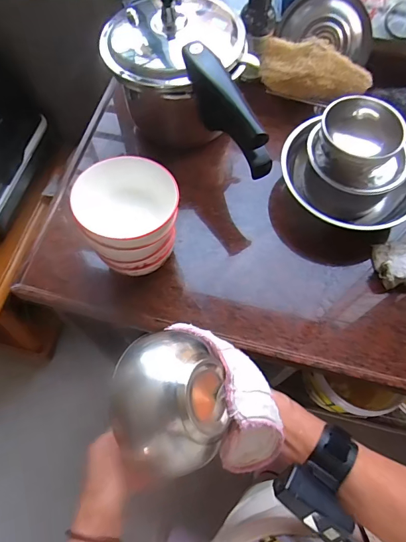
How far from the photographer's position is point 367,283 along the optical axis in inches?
23.59

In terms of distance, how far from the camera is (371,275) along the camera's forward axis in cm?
59.7

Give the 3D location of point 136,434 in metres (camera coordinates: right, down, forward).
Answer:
(-0.058, 0.143, 0.330)

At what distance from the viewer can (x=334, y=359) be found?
538 mm

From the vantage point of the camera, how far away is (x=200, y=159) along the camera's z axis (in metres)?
0.658

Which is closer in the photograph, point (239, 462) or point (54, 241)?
point (239, 462)

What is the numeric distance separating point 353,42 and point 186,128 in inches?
13.62

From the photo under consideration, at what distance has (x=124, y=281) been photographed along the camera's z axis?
586 mm

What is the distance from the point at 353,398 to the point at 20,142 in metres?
1.208

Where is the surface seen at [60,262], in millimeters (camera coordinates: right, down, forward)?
(-227, -13, 601)

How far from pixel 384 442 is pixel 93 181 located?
1.251m

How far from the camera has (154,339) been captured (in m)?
0.392

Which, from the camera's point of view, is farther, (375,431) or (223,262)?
(375,431)

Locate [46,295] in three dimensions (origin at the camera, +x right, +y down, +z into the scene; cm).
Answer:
(-24.0, 3.8, 57.8)

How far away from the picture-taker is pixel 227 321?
1.830 feet

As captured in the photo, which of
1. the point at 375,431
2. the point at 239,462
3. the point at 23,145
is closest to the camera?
the point at 239,462

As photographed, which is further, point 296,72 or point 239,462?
point 296,72

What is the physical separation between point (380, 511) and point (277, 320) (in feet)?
0.884

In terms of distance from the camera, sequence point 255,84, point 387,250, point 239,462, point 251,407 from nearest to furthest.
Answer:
point 251,407
point 239,462
point 387,250
point 255,84

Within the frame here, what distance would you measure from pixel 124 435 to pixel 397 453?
1.232 m

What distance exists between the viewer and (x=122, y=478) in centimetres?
33.6

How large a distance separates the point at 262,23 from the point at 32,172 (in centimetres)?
70.8

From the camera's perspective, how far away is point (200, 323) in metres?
0.548
